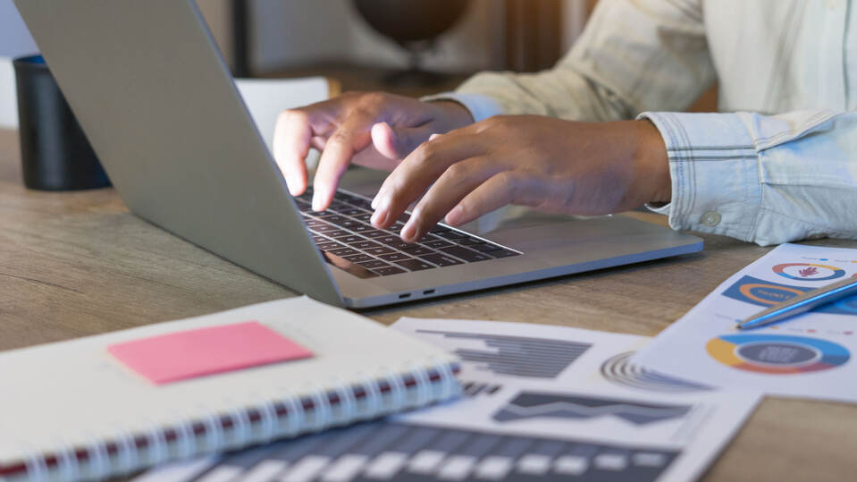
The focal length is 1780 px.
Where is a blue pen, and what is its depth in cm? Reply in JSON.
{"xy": [811, 300], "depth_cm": 100.4}
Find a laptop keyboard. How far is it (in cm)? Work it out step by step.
Location: (386, 244)
Endpoints: (305, 223), (516, 255)
Size in the image = √((516 − 305)² + (255 − 223)²) = 213 px
Actual size ≈ 13.5 cm
Distance from the camera = focal length × actual size ÷ size in the image = 1780 × 13.5 ÷ 213 = 112.8 cm
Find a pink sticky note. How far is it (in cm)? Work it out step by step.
Location: (205, 350)
Endpoints: (116, 357), (311, 352)
Size in the image = √((311 − 116)² + (357 − 352)²) = 195 px
Actual size ≈ 9.8 cm
Distance from the camera = focal length × actual size ÷ size in the image = 1780 × 9.8 ÷ 195 = 89.5 cm
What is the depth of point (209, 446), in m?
0.826
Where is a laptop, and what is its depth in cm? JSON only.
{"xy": [219, 145], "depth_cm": 100.6}
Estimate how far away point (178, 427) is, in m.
0.822
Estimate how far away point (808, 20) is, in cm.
158.9
